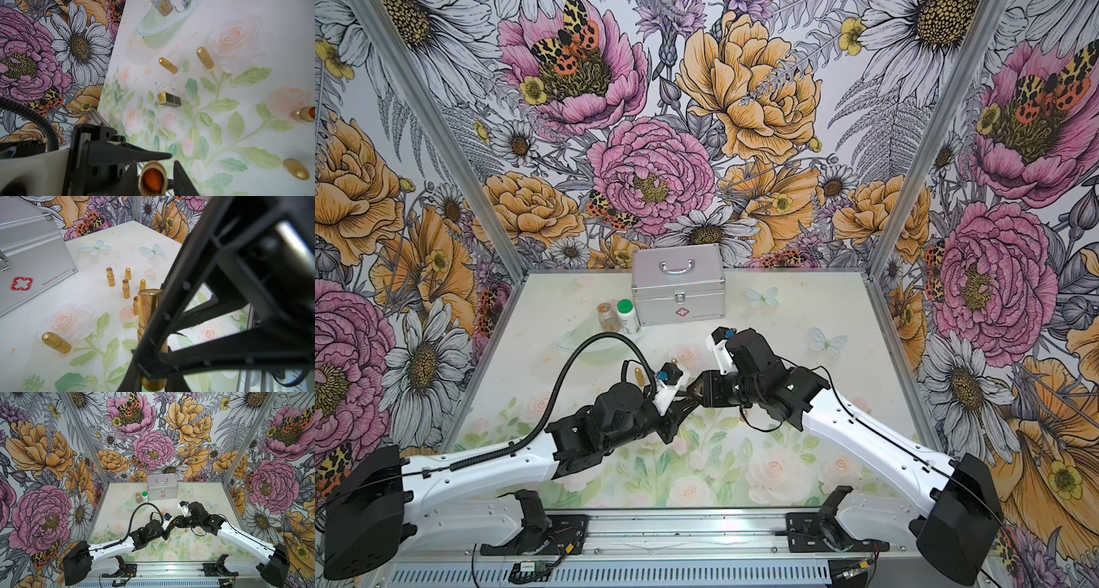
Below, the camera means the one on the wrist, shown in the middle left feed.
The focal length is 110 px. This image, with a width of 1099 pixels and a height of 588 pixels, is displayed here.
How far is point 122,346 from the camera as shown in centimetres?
25.5

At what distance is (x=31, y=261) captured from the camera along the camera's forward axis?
251mm

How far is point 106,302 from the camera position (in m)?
0.315

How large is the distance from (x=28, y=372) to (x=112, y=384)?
15.6 centimetres

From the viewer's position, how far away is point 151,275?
0.410m

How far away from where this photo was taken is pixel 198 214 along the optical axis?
523 mm

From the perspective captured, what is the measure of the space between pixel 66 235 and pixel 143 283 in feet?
1.490

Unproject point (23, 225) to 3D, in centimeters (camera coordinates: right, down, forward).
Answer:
(-27.3, -13.2, 21.3)

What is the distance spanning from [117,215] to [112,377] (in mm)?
729

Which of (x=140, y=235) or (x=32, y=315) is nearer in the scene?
(x=32, y=315)

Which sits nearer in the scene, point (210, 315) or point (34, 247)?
point (210, 315)

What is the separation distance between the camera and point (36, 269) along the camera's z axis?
265 mm

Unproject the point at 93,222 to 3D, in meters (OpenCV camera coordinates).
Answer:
(-0.326, -0.341, 0.547)

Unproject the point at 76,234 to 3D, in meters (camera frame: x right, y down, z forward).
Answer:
(-0.389, -0.267, 0.514)

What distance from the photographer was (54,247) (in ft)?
0.905

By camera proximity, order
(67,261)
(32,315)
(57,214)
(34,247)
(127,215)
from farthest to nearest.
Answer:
(127,215)
(57,214)
(67,261)
(32,315)
(34,247)

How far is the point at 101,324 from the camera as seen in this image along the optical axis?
27.7cm

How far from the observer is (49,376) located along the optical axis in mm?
207

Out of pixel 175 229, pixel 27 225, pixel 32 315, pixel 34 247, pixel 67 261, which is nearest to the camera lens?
pixel 27 225

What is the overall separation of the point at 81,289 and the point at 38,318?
0.113m

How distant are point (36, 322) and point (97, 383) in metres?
0.200

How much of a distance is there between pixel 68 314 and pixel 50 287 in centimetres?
11.4

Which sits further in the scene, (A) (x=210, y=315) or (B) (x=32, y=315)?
(B) (x=32, y=315)
